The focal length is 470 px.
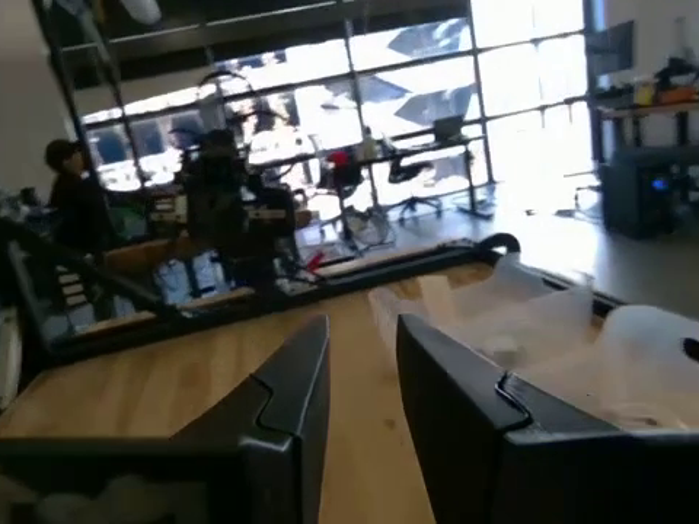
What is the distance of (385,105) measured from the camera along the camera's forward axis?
464.4 centimetres

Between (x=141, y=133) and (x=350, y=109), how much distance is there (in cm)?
203.2

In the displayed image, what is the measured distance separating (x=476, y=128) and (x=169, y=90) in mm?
3021

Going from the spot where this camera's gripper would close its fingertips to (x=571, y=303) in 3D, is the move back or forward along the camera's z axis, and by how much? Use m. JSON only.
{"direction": "forward", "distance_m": 0.328}

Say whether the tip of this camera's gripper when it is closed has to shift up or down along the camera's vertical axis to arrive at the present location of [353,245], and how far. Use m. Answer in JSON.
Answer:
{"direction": "up", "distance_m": 0.173}

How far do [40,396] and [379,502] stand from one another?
51.0 cm

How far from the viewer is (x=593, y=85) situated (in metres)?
4.05

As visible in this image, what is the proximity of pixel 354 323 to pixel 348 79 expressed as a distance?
4357 mm

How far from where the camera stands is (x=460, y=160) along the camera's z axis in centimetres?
476.1

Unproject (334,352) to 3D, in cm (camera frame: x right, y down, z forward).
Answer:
(-1.9, 11.1, 58.4)

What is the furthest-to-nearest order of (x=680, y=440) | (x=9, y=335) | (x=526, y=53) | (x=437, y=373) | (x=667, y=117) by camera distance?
(x=526, y=53), (x=667, y=117), (x=9, y=335), (x=437, y=373), (x=680, y=440)

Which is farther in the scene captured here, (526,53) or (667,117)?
(526,53)

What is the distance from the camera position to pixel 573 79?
4.63m

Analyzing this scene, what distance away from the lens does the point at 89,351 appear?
2.354 ft

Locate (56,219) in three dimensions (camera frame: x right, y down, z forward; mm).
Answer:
(-1200, -176, 1882)

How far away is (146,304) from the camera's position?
721 mm

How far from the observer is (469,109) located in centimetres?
469.0

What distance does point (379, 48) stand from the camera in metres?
4.57

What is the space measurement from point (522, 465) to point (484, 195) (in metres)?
5.00

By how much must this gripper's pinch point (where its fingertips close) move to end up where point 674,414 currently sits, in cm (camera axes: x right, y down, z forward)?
(23.9, 9.7, 25.7)

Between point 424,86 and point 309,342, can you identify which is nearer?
point 309,342

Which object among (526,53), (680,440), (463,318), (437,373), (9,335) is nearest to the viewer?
(680,440)

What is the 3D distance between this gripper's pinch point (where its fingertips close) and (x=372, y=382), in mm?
408

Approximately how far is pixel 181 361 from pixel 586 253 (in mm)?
3195

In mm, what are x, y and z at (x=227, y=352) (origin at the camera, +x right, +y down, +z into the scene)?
(-166, 124, 643)

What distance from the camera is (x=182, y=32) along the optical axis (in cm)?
445.1

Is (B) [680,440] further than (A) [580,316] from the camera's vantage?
No
